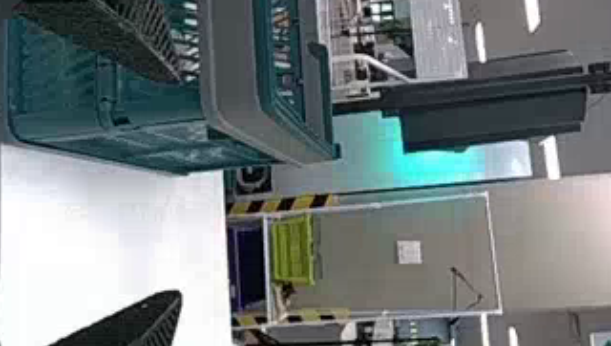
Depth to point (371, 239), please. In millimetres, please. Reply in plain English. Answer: Point (371, 239) has a depth from the camera of 2283 mm.
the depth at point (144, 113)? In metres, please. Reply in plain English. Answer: Point (144, 113) appears at a camera distance of 0.355 m.
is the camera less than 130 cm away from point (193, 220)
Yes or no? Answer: Yes
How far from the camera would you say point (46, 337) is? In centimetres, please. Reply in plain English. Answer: Point (46, 337) appears at a camera distance of 40.6 cm.
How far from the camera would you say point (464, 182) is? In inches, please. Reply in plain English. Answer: The range from the camera to point (464, 182) is 87.9 in.
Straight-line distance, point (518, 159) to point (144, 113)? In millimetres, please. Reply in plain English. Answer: The real-world distance between point (518, 159) and point (144, 113) is approximately 2245 mm.
